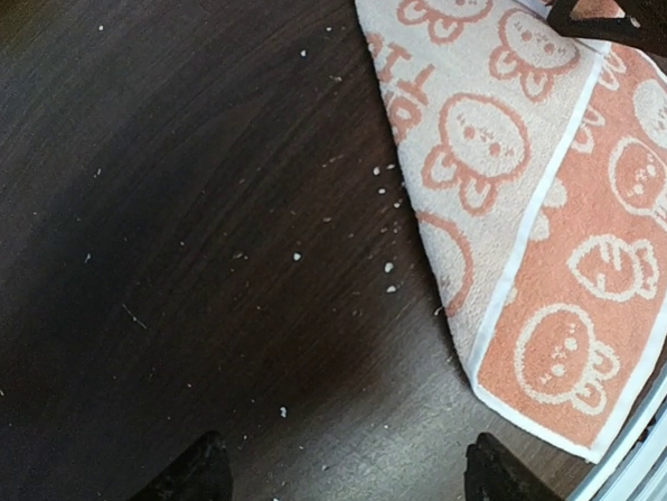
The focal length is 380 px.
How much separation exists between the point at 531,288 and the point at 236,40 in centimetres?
20.5

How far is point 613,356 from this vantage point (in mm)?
158

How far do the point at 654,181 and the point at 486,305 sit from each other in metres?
0.142

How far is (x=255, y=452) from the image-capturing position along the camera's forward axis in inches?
6.37

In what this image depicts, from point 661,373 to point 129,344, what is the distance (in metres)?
0.301

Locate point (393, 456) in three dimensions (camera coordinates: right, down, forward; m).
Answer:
(0.028, 0.098, 0.159)

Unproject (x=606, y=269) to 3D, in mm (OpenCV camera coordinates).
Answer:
(144, 9, 164)

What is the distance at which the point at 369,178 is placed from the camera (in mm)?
175

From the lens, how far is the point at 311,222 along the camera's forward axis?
6.82 inches

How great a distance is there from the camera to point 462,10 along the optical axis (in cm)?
18.2

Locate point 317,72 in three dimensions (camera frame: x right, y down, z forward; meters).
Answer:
(-0.009, -0.093, 0.182)

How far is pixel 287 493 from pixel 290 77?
0.692ft

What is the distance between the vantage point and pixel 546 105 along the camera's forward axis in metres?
0.175

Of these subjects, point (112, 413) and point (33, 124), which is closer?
point (112, 413)

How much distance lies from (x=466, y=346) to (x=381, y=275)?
0.164 ft

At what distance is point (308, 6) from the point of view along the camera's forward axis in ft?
0.618

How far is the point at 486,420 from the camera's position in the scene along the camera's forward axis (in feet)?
0.522

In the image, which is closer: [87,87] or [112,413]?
[112,413]

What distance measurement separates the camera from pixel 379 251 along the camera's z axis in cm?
17.1

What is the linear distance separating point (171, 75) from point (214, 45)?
0.097 feet
